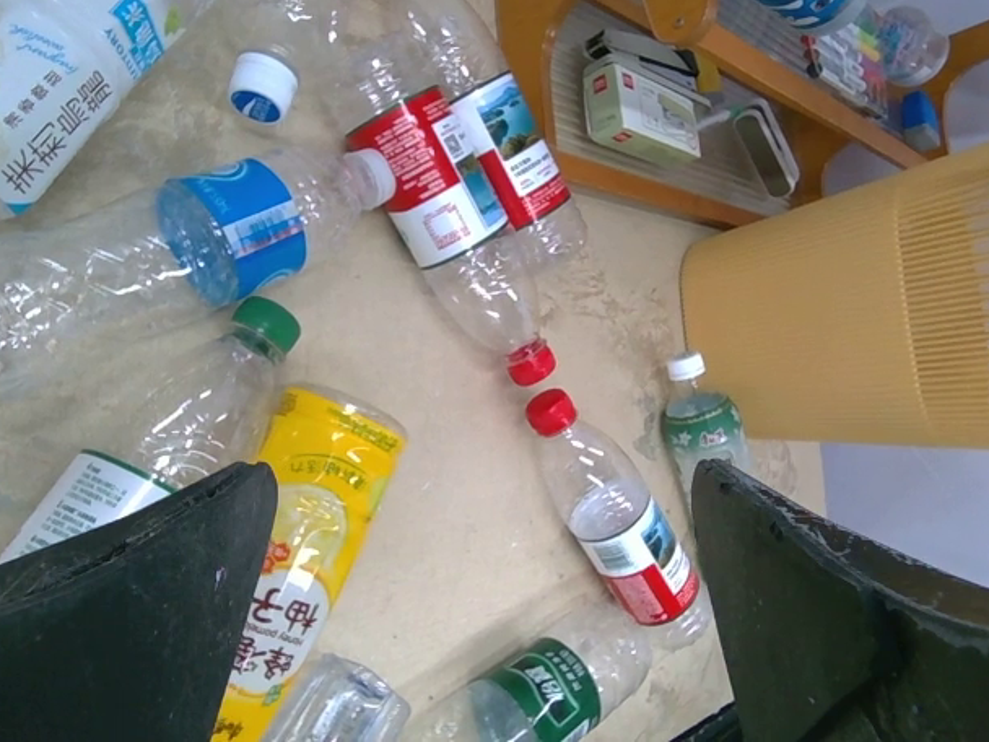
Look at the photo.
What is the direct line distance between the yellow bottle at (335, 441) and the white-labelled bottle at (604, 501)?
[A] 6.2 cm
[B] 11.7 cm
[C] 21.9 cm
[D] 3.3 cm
[C]
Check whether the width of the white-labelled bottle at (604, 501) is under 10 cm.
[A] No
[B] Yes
[B]
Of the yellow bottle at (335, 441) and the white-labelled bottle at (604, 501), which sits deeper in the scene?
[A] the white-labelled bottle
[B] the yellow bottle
[A]
